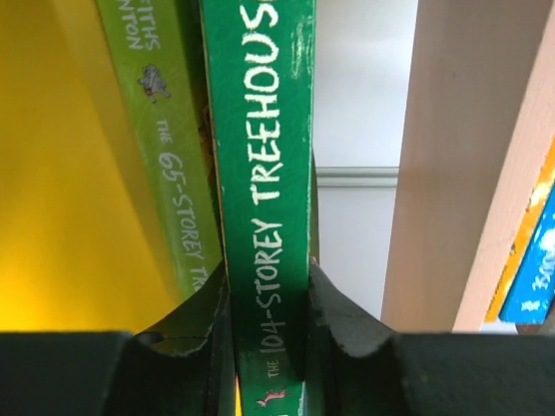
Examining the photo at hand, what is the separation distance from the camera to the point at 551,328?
0.640 feet

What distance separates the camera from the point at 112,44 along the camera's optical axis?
0.11 meters

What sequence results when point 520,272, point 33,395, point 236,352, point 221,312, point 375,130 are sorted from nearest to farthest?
point 33,395 < point 221,312 < point 236,352 < point 520,272 < point 375,130

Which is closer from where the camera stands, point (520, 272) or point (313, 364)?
point (313, 364)

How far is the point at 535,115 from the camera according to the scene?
10.8 centimetres

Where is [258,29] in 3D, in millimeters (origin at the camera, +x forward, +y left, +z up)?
(80, 4, 36)

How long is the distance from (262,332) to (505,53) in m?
0.11

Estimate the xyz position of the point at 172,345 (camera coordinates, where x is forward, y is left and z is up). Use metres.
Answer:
(0.072, 0.020, -0.026)

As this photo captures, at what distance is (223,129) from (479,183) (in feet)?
0.33

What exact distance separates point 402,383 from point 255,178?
0.208ft

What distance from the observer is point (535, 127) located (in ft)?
0.36

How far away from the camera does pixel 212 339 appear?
0.257 ft

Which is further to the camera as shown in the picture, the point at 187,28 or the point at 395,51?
the point at 395,51

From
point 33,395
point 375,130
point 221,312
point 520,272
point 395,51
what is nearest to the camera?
point 33,395

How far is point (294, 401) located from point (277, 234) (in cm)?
6.6

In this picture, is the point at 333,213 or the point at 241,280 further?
the point at 333,213

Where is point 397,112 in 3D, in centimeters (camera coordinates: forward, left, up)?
(56.5, -17.5, 13.9)

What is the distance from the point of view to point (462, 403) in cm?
3.1

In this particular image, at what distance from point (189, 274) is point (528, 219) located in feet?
0.45

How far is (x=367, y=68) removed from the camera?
1.729 feet

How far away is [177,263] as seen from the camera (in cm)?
14.4

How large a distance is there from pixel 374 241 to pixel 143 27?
1.832 feet

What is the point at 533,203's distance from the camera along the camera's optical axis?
152mm
